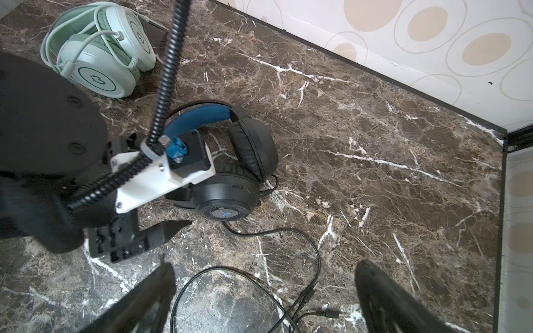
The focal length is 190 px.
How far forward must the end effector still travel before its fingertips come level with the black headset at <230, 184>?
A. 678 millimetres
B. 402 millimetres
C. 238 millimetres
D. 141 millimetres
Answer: D
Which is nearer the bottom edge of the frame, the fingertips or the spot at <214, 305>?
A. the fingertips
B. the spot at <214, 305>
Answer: B
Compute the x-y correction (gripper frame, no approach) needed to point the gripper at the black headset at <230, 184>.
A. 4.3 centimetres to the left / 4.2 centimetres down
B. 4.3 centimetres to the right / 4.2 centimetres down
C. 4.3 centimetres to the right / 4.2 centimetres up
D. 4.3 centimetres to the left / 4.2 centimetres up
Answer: A
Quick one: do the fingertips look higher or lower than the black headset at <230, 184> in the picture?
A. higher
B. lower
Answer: B
